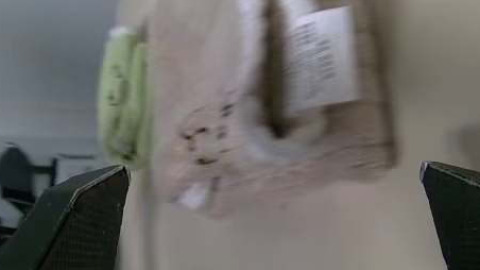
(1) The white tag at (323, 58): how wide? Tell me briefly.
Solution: About 0.021 meters across.
